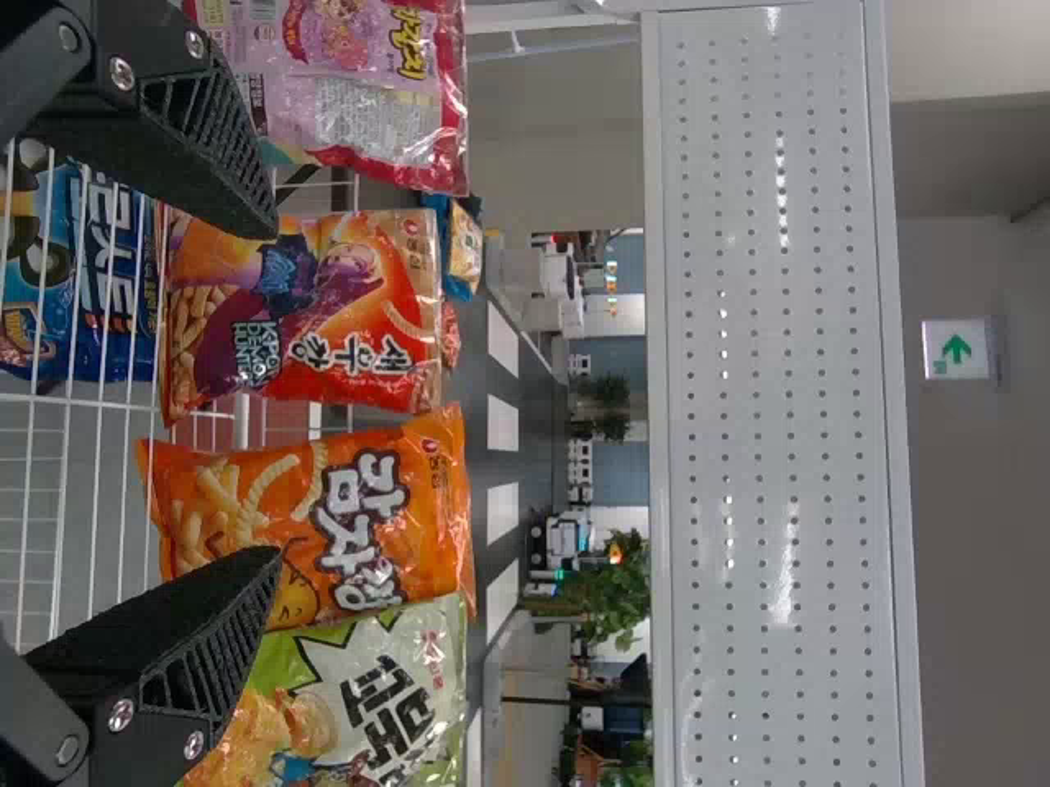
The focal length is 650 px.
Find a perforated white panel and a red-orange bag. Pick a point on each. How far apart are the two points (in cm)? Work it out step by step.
Perforated white panel: pixel (771, 394), depth ≈ 48.4 cm
Red-orange bag: pixel (296, 312), depth ≈ 44.8 cm
Difference in the image plane ≈ 34.8 cm
Depth difference = 48.4 − 44.8 = 3.6 cm
Total distance = √(difference in the image plane² + depth difference²) = √(34.8² + 3.6²) = 35.0 cm
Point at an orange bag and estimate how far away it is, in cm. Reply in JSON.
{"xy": [312, 509], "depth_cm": 44.7}
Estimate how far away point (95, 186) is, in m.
0.456
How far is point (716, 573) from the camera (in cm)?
47.1
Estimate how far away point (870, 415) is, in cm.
47.5
